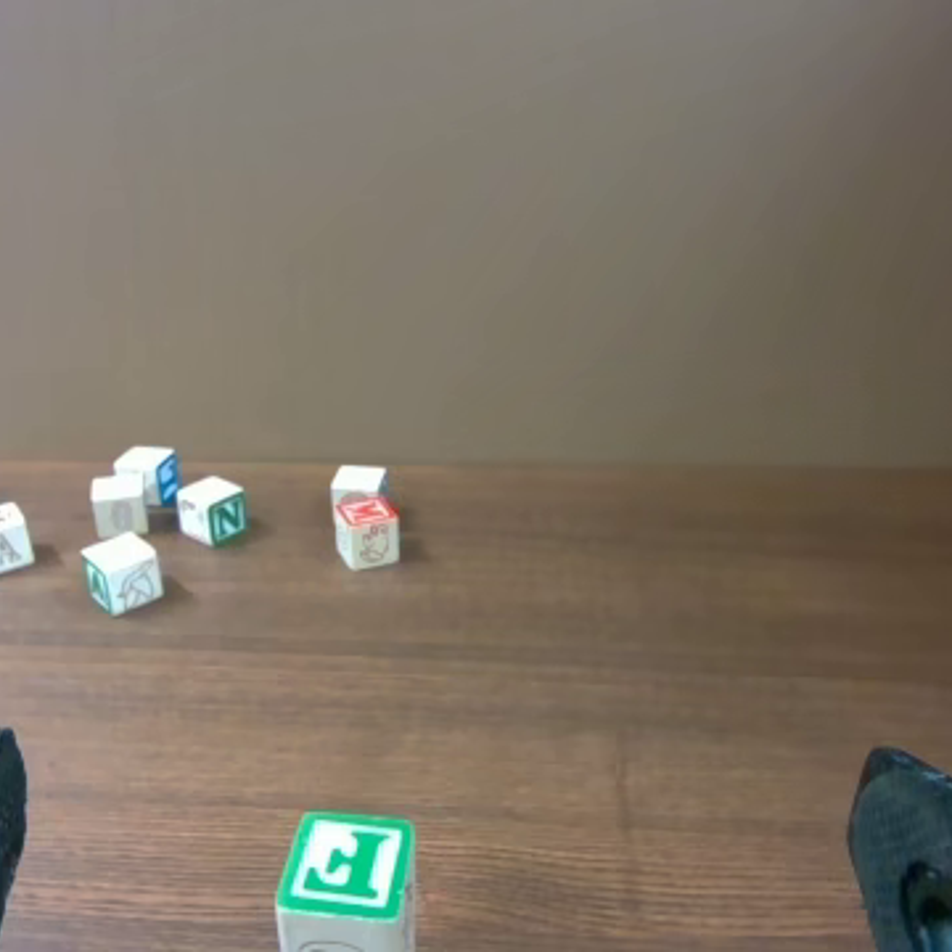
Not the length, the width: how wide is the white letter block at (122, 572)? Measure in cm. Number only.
4.1
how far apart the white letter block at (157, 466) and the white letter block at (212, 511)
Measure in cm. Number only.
7.0
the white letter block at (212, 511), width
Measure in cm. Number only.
4.3
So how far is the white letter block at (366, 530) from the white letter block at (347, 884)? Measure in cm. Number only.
30.2
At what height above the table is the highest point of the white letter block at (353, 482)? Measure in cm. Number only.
3.1
